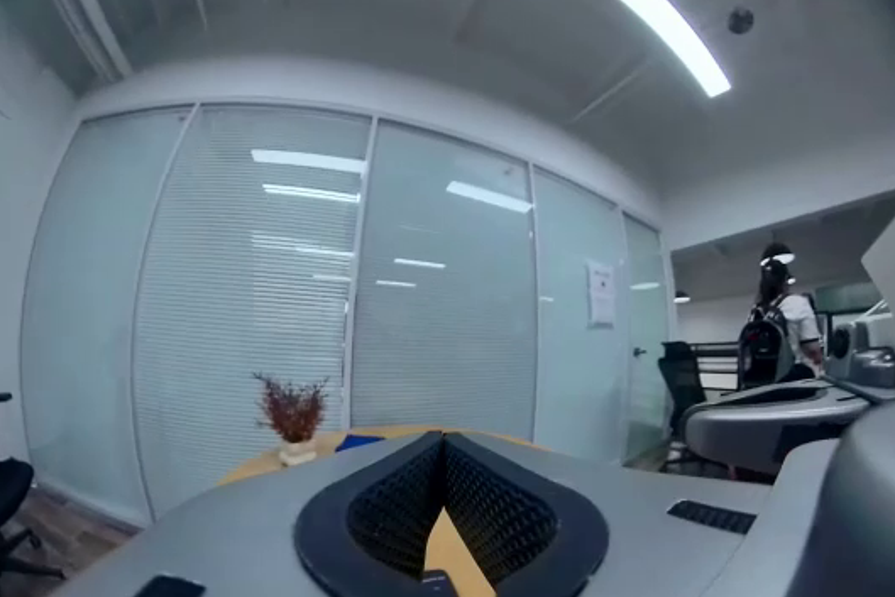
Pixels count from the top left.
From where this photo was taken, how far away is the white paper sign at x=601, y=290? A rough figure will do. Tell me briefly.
Estimated at 1703 mm.
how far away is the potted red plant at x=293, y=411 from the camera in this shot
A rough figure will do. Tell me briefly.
593 mm, roughly.
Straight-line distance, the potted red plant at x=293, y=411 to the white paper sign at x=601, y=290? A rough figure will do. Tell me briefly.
Straight line: 2006 mm.
